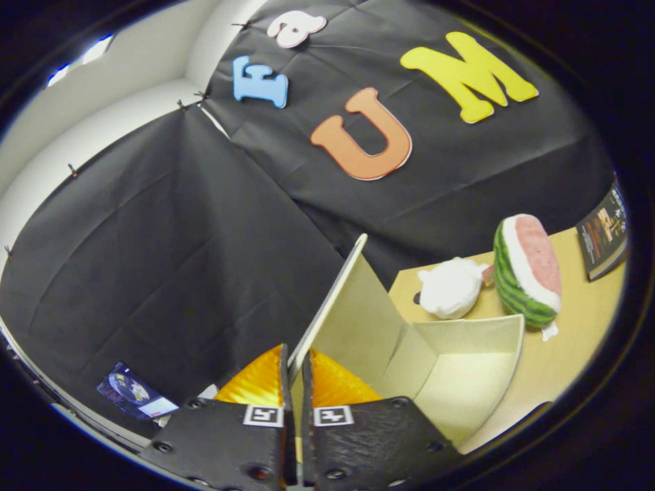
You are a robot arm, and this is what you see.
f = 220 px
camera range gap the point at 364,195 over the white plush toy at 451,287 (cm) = 38.1
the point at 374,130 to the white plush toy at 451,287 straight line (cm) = 57.9
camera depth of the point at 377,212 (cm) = 82.9
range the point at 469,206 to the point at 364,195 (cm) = 39.6
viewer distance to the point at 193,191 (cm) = 77.9
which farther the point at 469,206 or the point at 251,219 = point at 251,219
